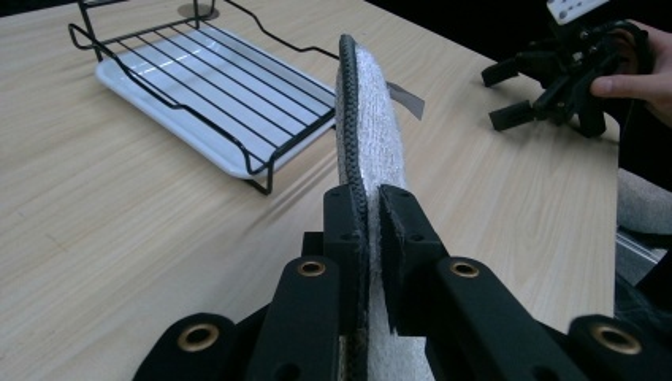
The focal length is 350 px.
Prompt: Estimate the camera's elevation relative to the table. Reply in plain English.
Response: The lens's height over the table is 8.1 inches.

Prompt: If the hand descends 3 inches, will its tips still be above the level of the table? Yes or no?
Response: yes

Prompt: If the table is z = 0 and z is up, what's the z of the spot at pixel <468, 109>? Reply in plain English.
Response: Relative to the table, the height of the spot at pixel <468, 109> is 0.0 inches.

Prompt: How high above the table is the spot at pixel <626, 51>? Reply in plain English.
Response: Measured up from the table, the spot at pixel <626, 51> is at 3.9 inches.

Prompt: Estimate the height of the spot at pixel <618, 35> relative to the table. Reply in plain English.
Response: Measured up from the table, the spot at pixel <618, 35> is at 4.4 inches.

